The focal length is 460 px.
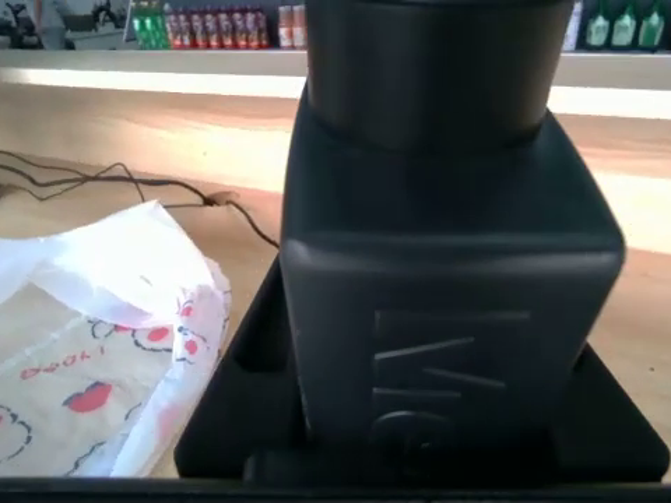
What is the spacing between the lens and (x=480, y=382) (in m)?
0.062

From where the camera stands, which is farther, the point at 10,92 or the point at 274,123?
the point at 10,92

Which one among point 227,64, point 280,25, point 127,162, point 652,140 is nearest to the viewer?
point 652,140

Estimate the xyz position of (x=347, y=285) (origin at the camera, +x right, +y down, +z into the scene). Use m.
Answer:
(0.001, 0.004, 0.052)

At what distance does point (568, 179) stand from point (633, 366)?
0.319 m

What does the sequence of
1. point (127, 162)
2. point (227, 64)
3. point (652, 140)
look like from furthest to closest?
1. point (127, 162)
2. point (227, 64)
3. point (652, 140)

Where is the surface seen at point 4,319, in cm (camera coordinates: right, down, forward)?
(-28.3, 5.8, 40.4)

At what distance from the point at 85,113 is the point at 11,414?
501 millimetres

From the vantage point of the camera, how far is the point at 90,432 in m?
0.301

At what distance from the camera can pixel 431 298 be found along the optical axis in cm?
5.2

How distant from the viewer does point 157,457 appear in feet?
0.908

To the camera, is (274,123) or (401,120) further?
(274,123)

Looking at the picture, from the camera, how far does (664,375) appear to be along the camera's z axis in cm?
29.6

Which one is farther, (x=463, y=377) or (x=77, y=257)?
(x=77, y=257)

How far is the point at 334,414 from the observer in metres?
0.068

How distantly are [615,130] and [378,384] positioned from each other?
39.4 centimetres

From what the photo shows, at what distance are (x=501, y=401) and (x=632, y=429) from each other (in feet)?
0.078

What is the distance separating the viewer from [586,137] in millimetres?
376

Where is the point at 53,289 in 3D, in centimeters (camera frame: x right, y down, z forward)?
(-25.1, 3.5, 41.9)

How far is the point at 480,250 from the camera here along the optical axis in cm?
4.9

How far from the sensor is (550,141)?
0.062 metres

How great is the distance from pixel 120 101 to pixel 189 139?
11.8 cm

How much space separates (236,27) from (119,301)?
6.048 ft
